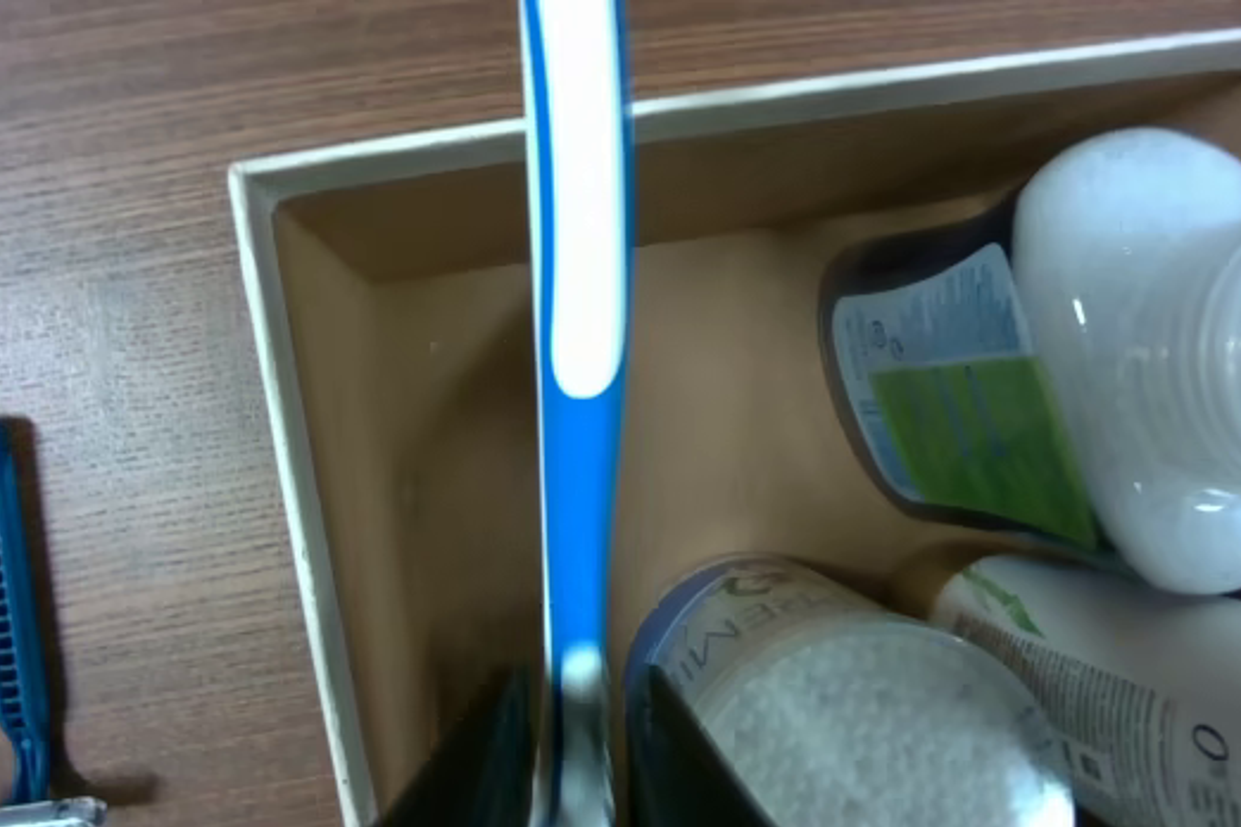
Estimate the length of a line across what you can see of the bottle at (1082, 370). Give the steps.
True size: about 7.3 cm
Endpoints: (1082, 143), (1082, 552)
Apparent size = 552 - 143 = 409 px
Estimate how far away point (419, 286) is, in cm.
21.5
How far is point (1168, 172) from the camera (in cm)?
12.4
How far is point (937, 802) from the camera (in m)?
0.143
